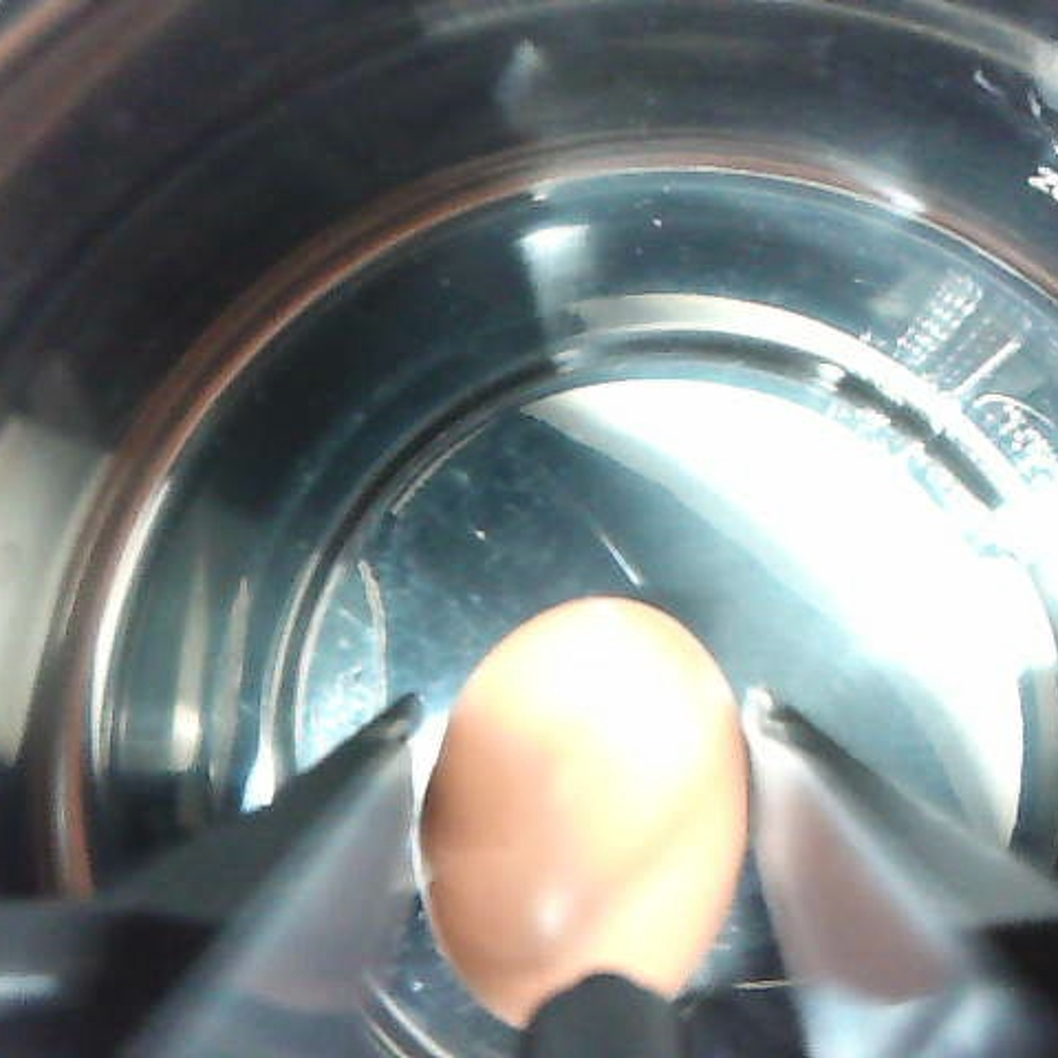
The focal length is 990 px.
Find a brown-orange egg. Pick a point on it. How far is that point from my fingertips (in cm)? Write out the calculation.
Where the fingertips would meet: pixel (589, 717), depth: about 13.4 cm
Brown-orange egg: pixel (585, 805), depth: about 10.8 cm
Ahead = object depth - fingertip depth = 10.8 - 13.4 = -2.6 cm
Right of the fingertips: about 0.0 cm
Down from the fingertips: about 0.4 cm
Total distance = sqrt(ahead^2 + right^2 + down^2) = sqrt((-2.6)^2 + 0.0^2 + 0.4^2) = 2.6 cm
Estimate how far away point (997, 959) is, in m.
0.070
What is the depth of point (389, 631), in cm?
18.2
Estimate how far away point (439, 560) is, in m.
0.185
